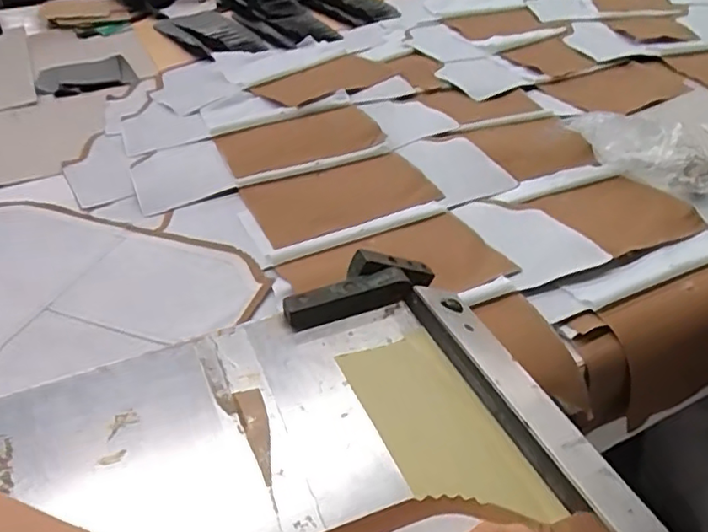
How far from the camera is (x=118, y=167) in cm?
76.8

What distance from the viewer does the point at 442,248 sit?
2.013 ft

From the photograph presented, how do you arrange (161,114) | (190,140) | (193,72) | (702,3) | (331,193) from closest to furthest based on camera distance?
1. (331,193)
2. (190,140)
3. (161,114)
4. (193,72)
5. (702,3)

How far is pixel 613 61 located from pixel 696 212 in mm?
473

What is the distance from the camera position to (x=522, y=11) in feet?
4.016

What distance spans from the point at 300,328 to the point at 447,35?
0.901m

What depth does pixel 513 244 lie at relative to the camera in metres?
0.617

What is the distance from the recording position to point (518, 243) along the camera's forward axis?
0.620m

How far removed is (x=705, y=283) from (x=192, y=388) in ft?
1.673

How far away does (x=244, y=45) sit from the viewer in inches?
44.38

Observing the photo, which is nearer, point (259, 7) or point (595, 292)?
point (595, 292)

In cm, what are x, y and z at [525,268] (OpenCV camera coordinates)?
(16.1, 0.2, 57.6)

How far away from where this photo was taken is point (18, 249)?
2.100 feet

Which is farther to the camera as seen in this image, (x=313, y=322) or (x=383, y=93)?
(x=383, y=93)

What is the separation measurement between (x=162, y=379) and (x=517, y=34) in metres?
0.898

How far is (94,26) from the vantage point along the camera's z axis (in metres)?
1.193

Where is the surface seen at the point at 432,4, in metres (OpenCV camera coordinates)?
(0.155, -0.517, 1.213)

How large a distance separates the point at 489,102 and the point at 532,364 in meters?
0.528

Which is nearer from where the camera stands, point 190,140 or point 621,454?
point 190,140

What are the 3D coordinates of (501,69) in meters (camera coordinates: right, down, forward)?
(0.243, -0.325, 1.018)

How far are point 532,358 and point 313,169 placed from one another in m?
0.367

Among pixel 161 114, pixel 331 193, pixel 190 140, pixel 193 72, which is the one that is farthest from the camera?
pixel 193 72

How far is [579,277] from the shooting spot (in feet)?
1.869
